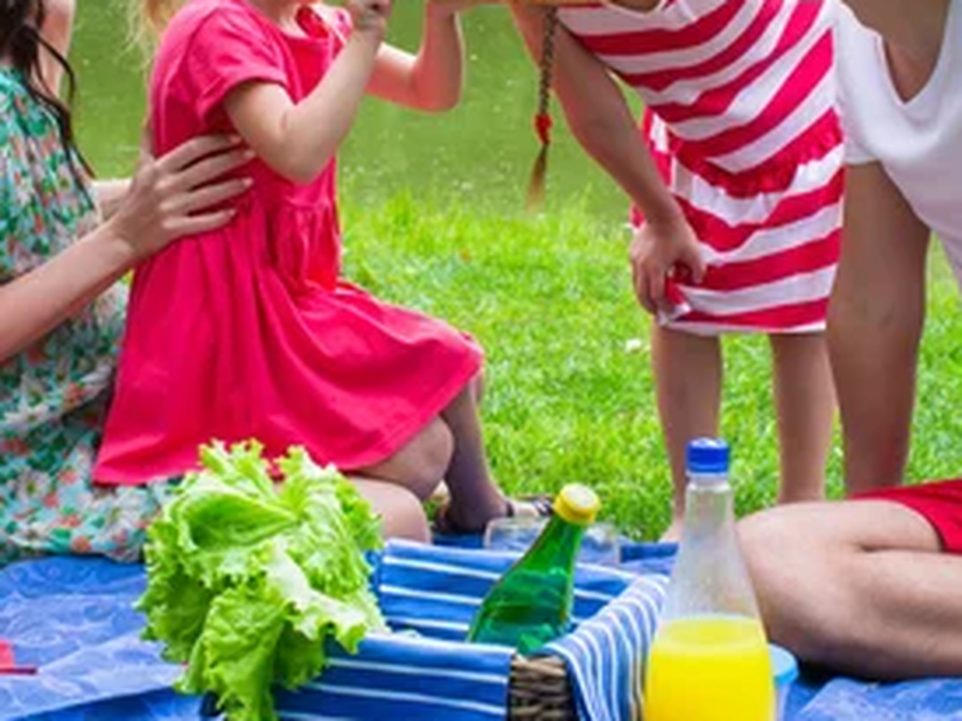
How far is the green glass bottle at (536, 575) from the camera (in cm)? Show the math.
Edge pixels: (589, 487), (478, 643)
Real size: about 23.0 cm
Size in the image = sqrt((589 - 478)^2 + (643 - 487)^2) = 191 px
Focal length: about 2530 px
Distance from the camera = focal length * real size / size in the image = 2530 * 23.0 / 191 = 304.7 cm
